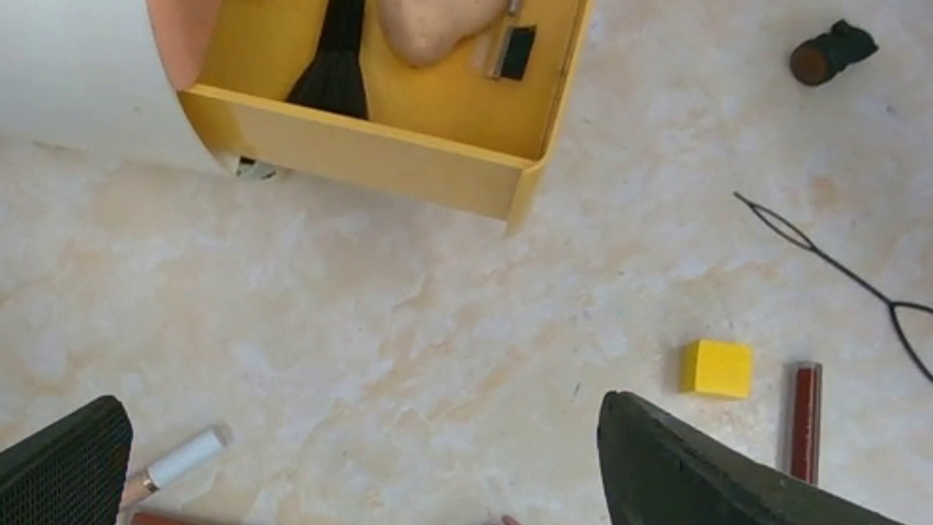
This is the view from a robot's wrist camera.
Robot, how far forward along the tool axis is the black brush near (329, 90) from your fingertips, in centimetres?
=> 19.6 centimeters
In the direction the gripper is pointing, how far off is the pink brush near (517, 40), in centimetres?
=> 21.9 centimeters
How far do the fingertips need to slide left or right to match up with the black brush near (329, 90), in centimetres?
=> left 1.4 centimeters
